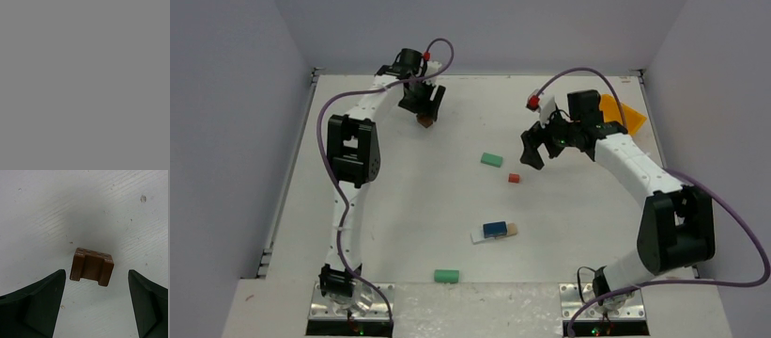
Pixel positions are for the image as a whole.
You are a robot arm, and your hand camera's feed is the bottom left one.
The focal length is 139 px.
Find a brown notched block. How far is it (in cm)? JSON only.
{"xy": [92, 267], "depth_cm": 15.5}
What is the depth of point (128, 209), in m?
0.165
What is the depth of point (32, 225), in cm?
16.3
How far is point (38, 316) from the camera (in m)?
0.091
